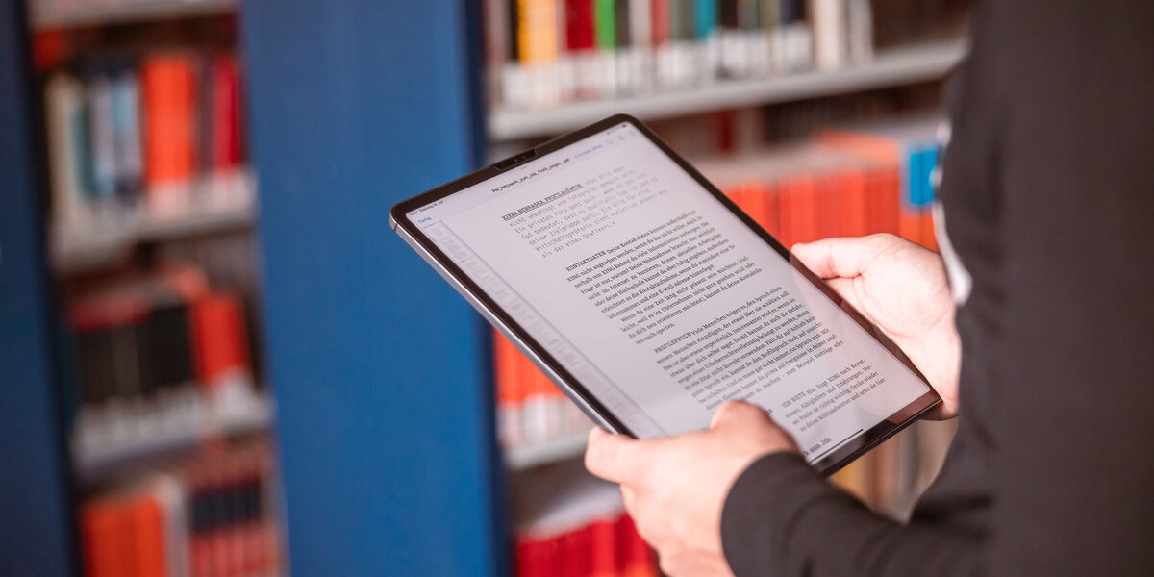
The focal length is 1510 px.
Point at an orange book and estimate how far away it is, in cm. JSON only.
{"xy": [168, 132], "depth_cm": 220.6}
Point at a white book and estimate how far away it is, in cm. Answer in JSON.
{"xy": [64, 149], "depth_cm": 214.5}
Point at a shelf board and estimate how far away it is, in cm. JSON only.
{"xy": [738, 92], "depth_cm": 210.4}
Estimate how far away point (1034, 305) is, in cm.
112.9
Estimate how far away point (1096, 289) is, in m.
1.119
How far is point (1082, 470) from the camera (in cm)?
113.3
